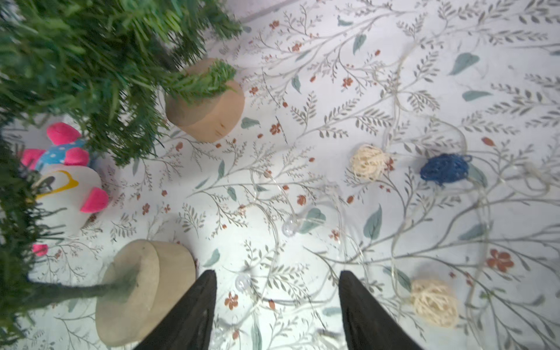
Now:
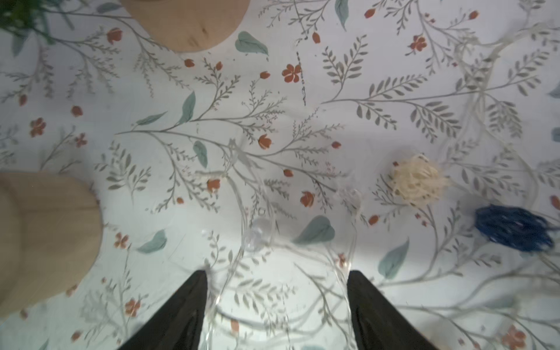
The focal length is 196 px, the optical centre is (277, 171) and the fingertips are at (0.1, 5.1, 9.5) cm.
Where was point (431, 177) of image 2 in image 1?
[374, 156]
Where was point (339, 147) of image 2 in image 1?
[314, 160]
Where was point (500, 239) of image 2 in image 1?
[438, 179]
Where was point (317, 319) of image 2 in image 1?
[329, 285]
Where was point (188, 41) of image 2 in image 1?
[215, 134]
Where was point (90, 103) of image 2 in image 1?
[170, 186]
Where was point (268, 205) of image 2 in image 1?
[277, 212]
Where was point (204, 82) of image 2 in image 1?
[227, 153]
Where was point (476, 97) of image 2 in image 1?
[397, 96]
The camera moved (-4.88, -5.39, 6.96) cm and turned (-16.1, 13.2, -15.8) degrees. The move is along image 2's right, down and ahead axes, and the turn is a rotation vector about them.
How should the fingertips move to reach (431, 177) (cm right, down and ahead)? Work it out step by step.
Same point in image 1: (374, 156)
Lens distortion: small
Corrected for the turn = (374, 156) rotated by (16.1, -13.2, 15.8) degrees = (334, 123)
Shift in x = 334 - 431 = -97 px
Pixels from centre = 334 - 277 = 57 px
Depth = (focal length * move right - pixels from centre * move ahead) / shift = (196 * (-4.88) - 57 * 6.96) / (-97) = (-956.48 - 396.72) / (-97) = -1353.2 / (-97) = 14.0 cm
Right of the camera = (x - centre x) * depth / focal length = (431 - 277) * 14.0 / 196 = 11.0 cm
Down from the camera = (y - centre y) * depth / focal length = (177 - 171) * 14.0 / 196 = 0.4 cm
Offset = (right, down, depth) - fingertips = (11.0, 0.4, 14.0) - (0.1, 5.1, 9.5) = (10.9, -4.7, 4.5) cm
Between the fingers? no
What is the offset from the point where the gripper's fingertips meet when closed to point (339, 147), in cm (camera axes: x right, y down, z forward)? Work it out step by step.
Same point in image 1: (314, 160)
Lens distortion: small
Corrected for the turn = (314, 160) rotated by (16.1, -13.2, 15.8) degrees = (279, 108)
Shift in x = 279 - 339 = -60 px
Pixels from centre = 279 - 277 = 2 px
Depth = (focal length * move right - pixels from centre * move ahead) / shift = (196 * (-4.88) - 2 * 6.96) / (-60) = (-956.48 - 13.92) / (-60) = -970.4 / (-60) = 16.2 cm
Right of the camera = (x - centre x) * depth / focal length = (339 - 277) * 16.2 / 196 = 5.1 cm
Down from the camera = (y - centre y) * depth / focal length = (147 - 171) * 16.2 / 196 = -2.0 cm
Offset = (right, down, depth) - fingertips = (5.1, -2.0, 16.2) - (0.1, 5.1, 9.5) = (5.0, -7.1, 6.7) cm
Between the fingers? no
